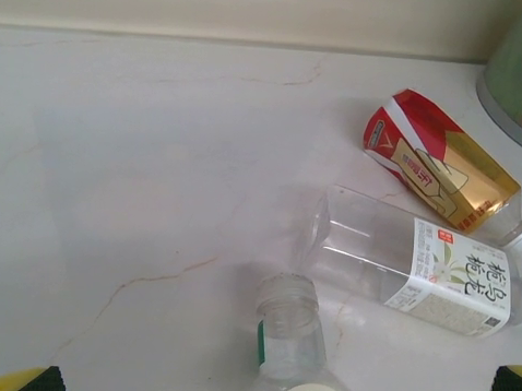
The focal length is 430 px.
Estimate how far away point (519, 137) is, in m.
0.520
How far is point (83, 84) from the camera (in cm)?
39.2
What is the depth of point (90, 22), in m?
0.453
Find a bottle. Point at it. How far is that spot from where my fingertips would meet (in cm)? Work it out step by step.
Where the fingertips would meet: pixel (275, 388), depth ≈ 9.4 cm
Bottle: pixel (368, 246), depth ≈ 30.8 cm
Ahead = object depth − fingertip depth = 30.8 − 9.4 = 21.4 cm
Right of the fingertips ≈ 7.0 cm
Down from the fingertips ≈ -2.2 cm
Straight-line distance = √(ahead² + right² + down²) = √(21.4² + 7.0² + (-2.2)²) = 22.6 cm
